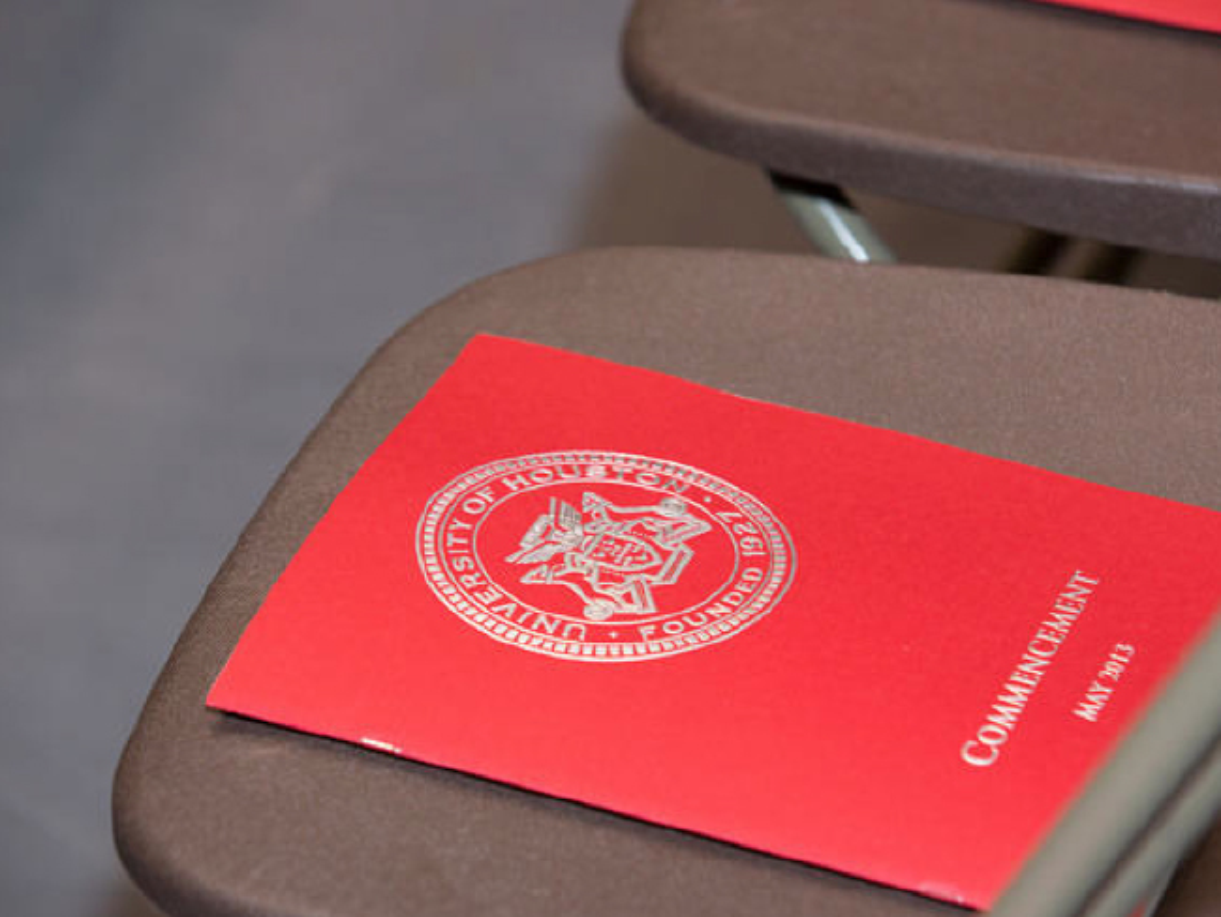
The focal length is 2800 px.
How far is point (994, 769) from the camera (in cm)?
57.7
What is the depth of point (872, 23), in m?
0.904
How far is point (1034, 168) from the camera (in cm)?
81.5
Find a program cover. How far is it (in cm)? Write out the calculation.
Location: (727, 615)
Edge pixels: (292, 570), (1171, 668)
Apparent size = sqrt((1171 - 292)^2 + (668 - 570)^2) = 884 px
True size ≈ 19.5 cm
Depth = focal length * true size / apparent size = 2800 * 19.5 / 884 = 61.8 cm
